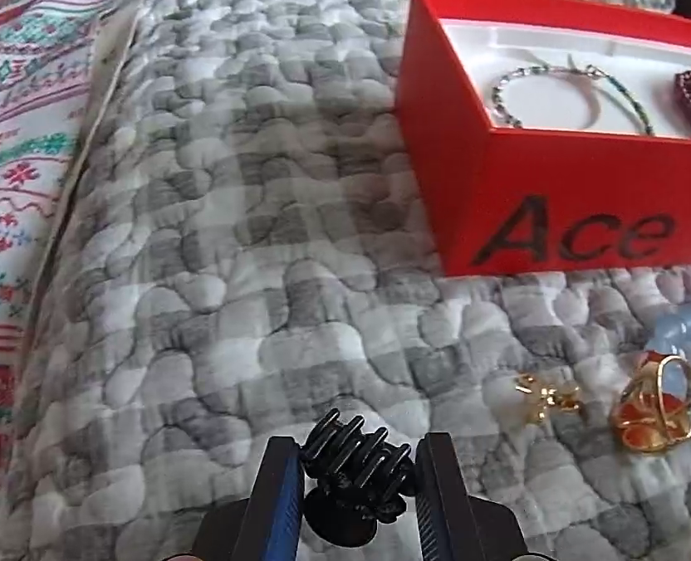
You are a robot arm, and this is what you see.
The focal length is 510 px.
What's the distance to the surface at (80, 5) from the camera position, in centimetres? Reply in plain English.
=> The surface at (80, 5) lies at roughly 35.1 cm from the camera.
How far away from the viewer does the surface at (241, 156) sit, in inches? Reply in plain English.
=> The range from the camera to the surface at (241, 156) is 8.7 in.
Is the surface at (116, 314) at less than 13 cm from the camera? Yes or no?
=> No.
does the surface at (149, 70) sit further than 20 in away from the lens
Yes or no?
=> No.
